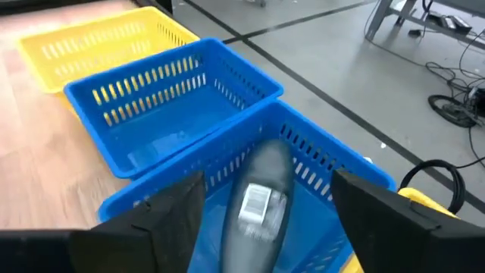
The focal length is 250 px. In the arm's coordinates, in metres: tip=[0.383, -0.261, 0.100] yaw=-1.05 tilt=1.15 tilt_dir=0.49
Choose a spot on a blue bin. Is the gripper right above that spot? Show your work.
Blue bin: pixel (152, 105)
Going straight down, the gripper lands at: (253, 239)
Gap right in the image ≈ -0.102 m
Gap up in the image ≈ 0.143 m
Image right, in the arm's axes = (cos(yaw), sin(yaw)) = (cos(-1.05), sin(-1.05)) = (0.498, -0.867)
Image up, in the arm's axes = (-sin(yaw), cos(yaw)) = (0.867, 0.498)
Move = gap right * image right + gap up * image up = -0.102 * (0.498, -0.867) + 0.143 * (0.867, 0.498) = (0.073, 0.160) m
Target = tip + move = (0.383, -0.261) + (0.073, 0.160) = (0.456, -0.101) m
Distance to move = sqrt(0.073^2 + 0.160^2) = 0.176 m
Lined up (within 0.02 m)? 0.176 >= 0.02, so no
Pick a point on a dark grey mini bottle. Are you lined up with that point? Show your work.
Dark grey mini bottle: pixel (261, 194)
Going straight down, the gripper lands at: (253, 239)
Gap right in the image ≈ 0.006 m
Gap up in the image ≈ 0.028 m
Image right, in the arm's axes = (cos(yaw), sin(yaw)) = (cos(-1.05), sin(-1.05)) = (0.498, -0.867)
Image up, in the arm's axes = (-sin(yaw), cos(yaw)) = (0.867, 0.498)
Move = gap right * image right + gap up * image up = 0.006 * (0.498, -0.867) + 0.028 * (0.867, 0.498) = (0.027, 0.009) m
Target = tip + move = (0.383, -0.261) + (0.027, 0.009) = (0.410, -0.252) m
Distance to move = sqrt(0.027^2 + 0.009^2) = 0.028 m
Lined up (within 0.02 m)? 0.028 >= 0.02, so no
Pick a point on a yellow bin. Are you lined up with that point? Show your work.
Yellow bin: pixel (68, 53)
Going straight down, the gripper lands at: (253, 239)
Gap right in the image ≈ -0.205 m
Gap up in the image ≈ 0.196 m
Image right, in the arm's axes = (cos(yaw), sin(yaw)) = (cos(-1.05), sin(-1.05)) = (0.498, -0.867)
Image up, in the arm's axes = (-sin(yaw), cos(yaw)) = (0.867, 0.498)
Move = gap right * image right + gap up * image up = -0.205 * (0.498, -0.867) + 0.196 * (0.867, 0.498) = (0.068, 0.275) m
Target = tip + move = (0.383, -0.261) + (0.068, 0.275) = (0.451, 0.014) m
Distance to move = sqrt(0.068^2 + 0.275^2) = 0.283 m
Lined up (within 0.02 m)? 0.283 >= 0.02, so no
